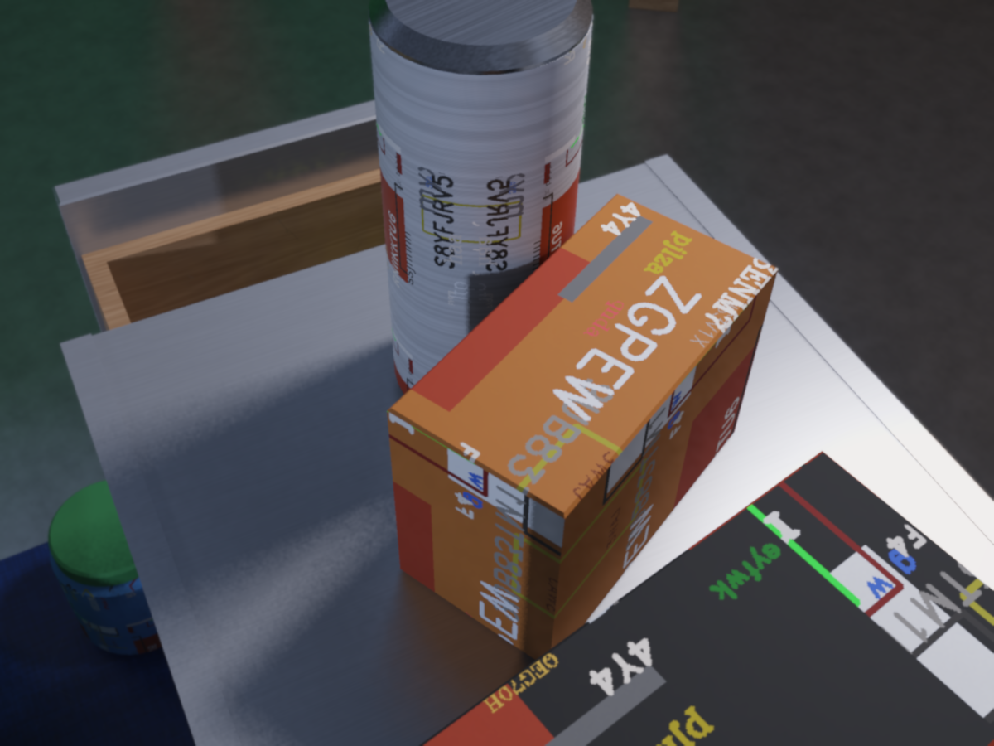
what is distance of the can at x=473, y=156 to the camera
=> around 27.7 centimetres
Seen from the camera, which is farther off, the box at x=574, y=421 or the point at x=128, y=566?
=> the point at x=128, y=566
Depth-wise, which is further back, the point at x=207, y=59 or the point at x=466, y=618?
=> the point at x=207, y=59
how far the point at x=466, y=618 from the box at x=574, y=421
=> around 7.5 centimetres
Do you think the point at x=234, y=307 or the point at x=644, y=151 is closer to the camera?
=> the point at x=234, y=307
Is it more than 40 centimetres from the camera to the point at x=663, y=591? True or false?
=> false
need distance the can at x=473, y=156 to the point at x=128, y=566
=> around 55.9 centimetres
